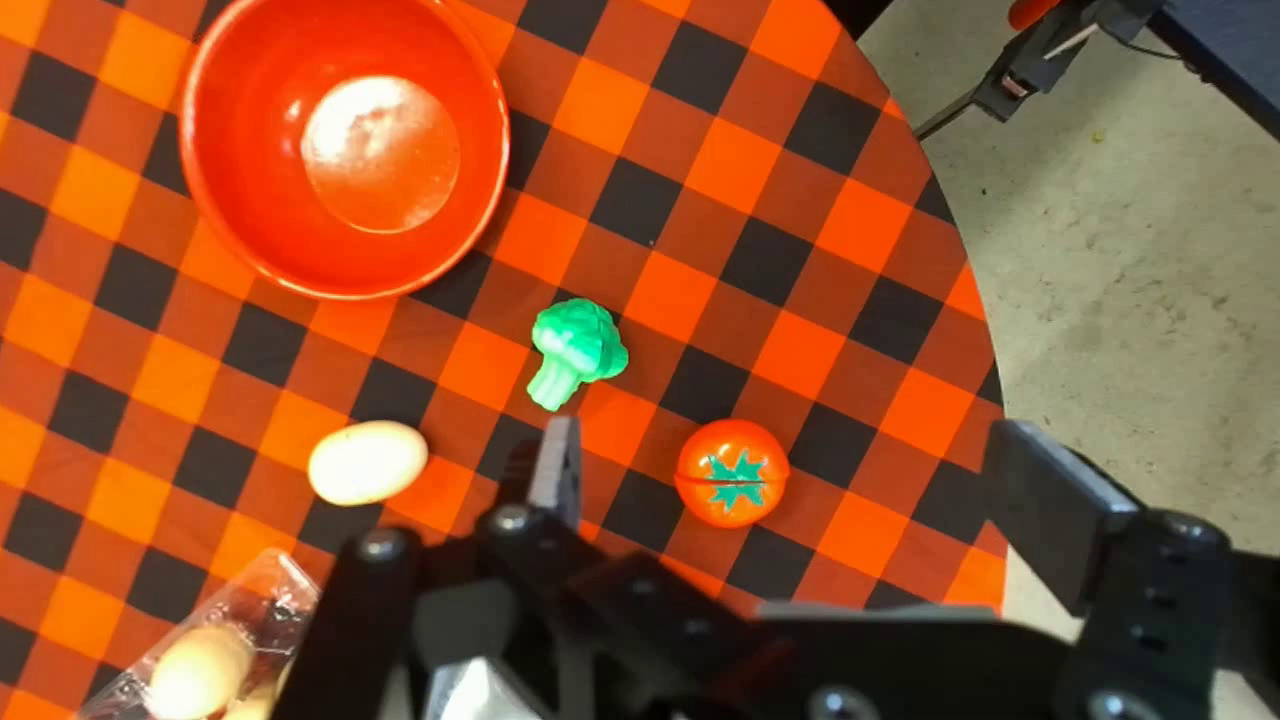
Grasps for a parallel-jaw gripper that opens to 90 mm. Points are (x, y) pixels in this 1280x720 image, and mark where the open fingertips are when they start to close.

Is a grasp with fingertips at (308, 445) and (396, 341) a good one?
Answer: No

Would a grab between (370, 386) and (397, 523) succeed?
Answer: Yes

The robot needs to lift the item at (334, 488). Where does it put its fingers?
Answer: [[365, 402], [393, 508]]

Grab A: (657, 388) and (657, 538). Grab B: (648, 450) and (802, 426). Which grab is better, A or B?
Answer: B

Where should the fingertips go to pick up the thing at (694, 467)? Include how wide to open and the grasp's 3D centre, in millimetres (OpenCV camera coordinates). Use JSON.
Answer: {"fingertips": [[661, 494], [795, 437]], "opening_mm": 83, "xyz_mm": [50, 59, 419]}

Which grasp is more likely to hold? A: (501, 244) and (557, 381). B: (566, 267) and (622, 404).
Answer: B

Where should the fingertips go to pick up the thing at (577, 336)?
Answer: [[535, 293], [598, 399]]

